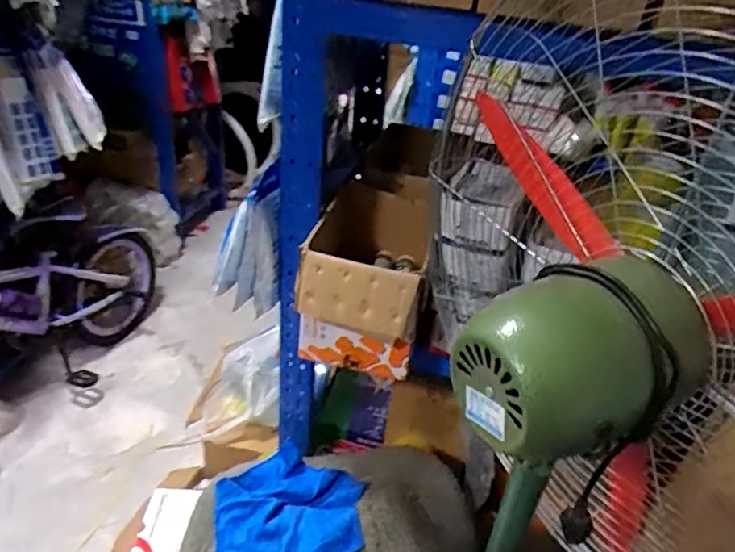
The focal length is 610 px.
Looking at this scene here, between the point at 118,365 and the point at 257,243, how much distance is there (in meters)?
1.23

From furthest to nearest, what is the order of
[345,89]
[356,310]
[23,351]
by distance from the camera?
[23,351], [345,89], [356,310]

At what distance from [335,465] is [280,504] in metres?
0.13

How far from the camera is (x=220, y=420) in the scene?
4.852 ft

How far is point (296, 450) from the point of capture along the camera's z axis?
121.6cm

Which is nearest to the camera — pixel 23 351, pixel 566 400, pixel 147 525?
pixel 566 400

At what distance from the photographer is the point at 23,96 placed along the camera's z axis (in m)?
1.29

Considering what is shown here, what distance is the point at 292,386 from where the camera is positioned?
4.093 feet

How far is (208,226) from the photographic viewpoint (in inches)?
104.14

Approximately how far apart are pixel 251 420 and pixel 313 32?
94.0 cm

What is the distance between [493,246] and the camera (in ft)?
3.21

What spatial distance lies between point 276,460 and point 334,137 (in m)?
0.68

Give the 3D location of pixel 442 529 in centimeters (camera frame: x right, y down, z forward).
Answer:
(13.9, 46.5, 111.7)

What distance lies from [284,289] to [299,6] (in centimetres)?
50.3

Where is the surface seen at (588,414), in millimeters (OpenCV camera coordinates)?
(168, 105, 460)

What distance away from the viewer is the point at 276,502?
1149 mm

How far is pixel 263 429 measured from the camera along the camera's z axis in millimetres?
1463

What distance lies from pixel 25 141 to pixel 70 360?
0.81m

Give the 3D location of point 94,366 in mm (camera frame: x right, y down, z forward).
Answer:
(-903, 300, 2008)

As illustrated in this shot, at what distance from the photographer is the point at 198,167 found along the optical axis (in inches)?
95.99

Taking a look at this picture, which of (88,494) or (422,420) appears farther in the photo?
(88,494)

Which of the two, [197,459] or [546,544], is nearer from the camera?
[546,544]

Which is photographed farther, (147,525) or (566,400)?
(147,525)
